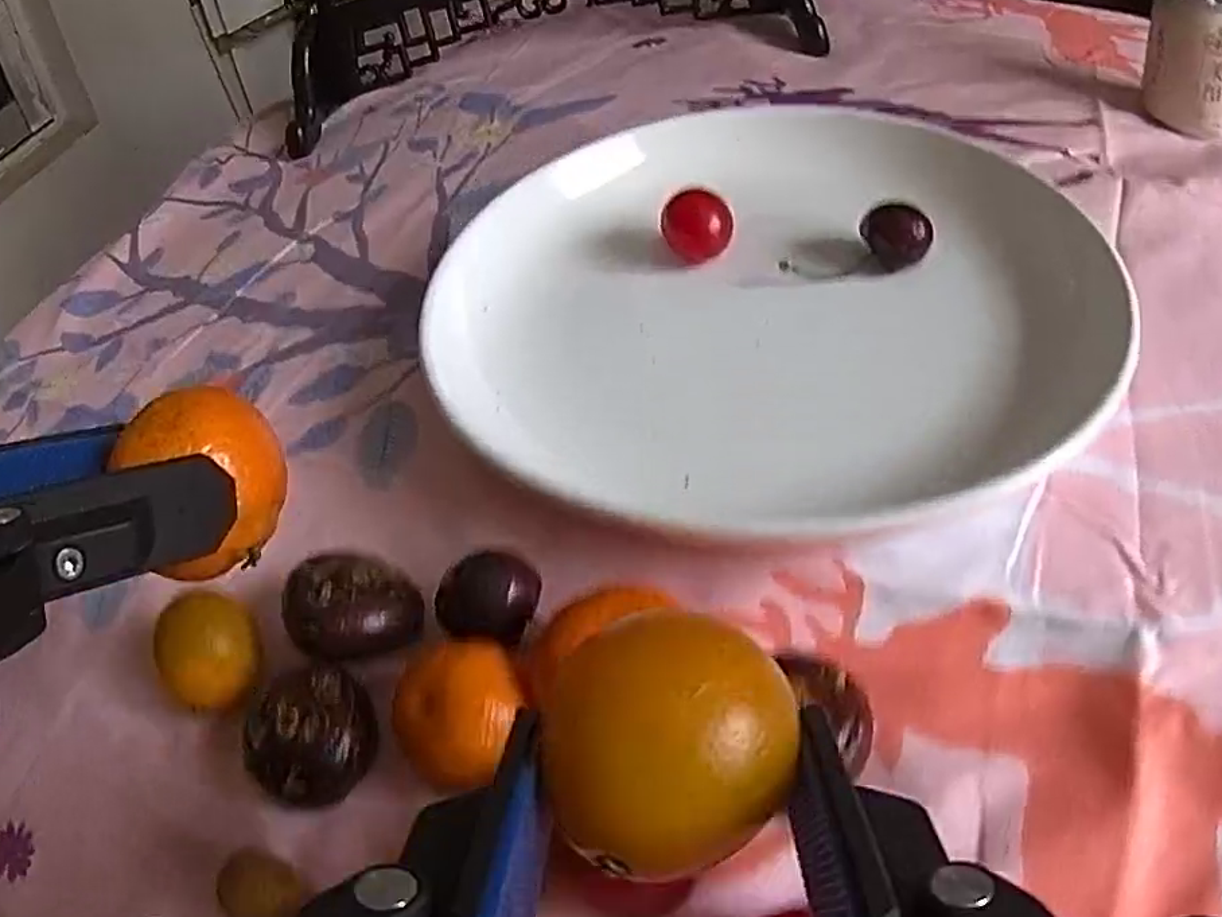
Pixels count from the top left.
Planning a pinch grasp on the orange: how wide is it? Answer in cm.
3.4

